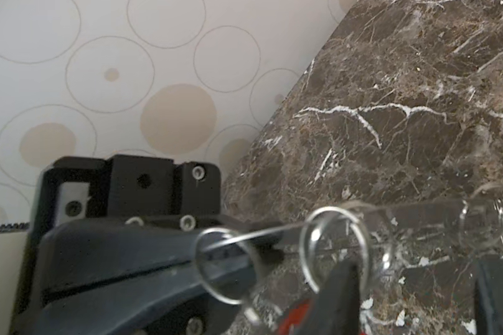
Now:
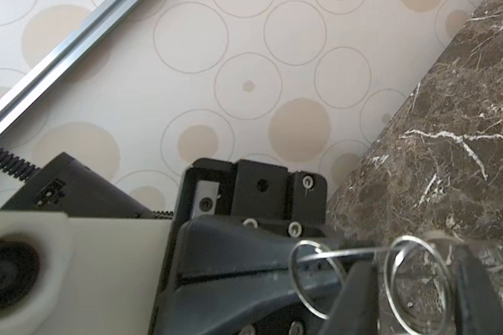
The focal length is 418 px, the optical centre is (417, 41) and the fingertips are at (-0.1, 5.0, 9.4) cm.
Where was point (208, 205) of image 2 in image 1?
[77, 209]
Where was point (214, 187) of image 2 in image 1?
[83, 189]
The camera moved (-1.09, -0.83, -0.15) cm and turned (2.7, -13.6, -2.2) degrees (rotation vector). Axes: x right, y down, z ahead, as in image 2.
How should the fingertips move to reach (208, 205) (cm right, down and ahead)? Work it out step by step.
Match in image 1: (77, 209)
Lens distortion: small
Without the rotation = (77, 209) rotated by (-2.7, 13.6, 2.2) degrees = (208, 196)
Shift in y = 196 - 205 = -9 px, too small to triangulate
Estimated depth ≈ 19.7 cm
Right of the camera ≈ -9.8 cm
Down from the camera ≈ 7.2 cm
From the fingertips = (right, down, depth) - fingertips = (-9.8, 7.2, 19.7) - (-0.1, 5.0, 9.4) = (-9.7, 2.2, 10.3) cm
Between the fingers? no
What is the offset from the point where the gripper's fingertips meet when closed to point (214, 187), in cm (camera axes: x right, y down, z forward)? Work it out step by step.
Match in image 1: (83, 189)
Lens distortion: small
Without the rotation = (83, 189) rotated by (-2.7, 13.6, 2.2) degrees = (213, 179)
Shift in y = 179 - 187 = -8 px, too small to triangulate
Estimated depth ≈ 20.1 cm
Right of the camera ≈ -9.8 cm
Down from the camera ≈ 6.6 cm
From the fingertips = (right, down, depth) - fingertips = (-9.8, 6.6, 20.1) - (-0.1, 5.0, 9.4) = (-9.7, 1.6, 10.7) cm
Between the fingers? no
